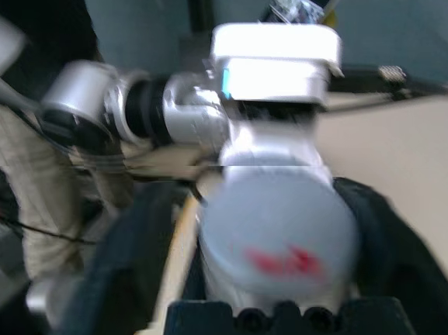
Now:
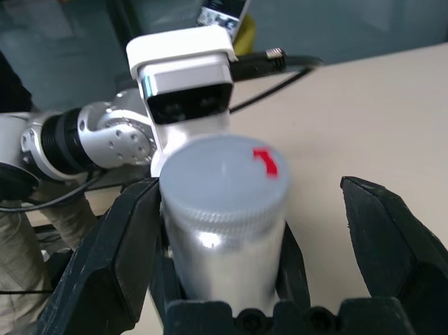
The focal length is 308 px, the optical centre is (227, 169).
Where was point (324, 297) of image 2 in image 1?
hidden
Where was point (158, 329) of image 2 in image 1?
hidden
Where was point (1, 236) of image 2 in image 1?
[49, 175]
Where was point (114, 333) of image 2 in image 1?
on the gripper
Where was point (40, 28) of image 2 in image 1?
out of view
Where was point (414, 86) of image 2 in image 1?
out of view
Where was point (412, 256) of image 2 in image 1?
on the gripper
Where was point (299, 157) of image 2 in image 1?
[360, 170]
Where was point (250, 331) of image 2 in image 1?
on the gripper
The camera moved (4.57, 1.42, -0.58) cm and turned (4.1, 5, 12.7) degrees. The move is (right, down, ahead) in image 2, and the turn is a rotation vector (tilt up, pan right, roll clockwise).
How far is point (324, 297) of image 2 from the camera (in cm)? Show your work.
Match in image 1: hidden, so can't triangulate
Estimated depth ≈ 27.8 cm
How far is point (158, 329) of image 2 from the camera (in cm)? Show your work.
Match in image 1: hidden, so can't triangulate
Estimated depth ≈ 29.3 cm
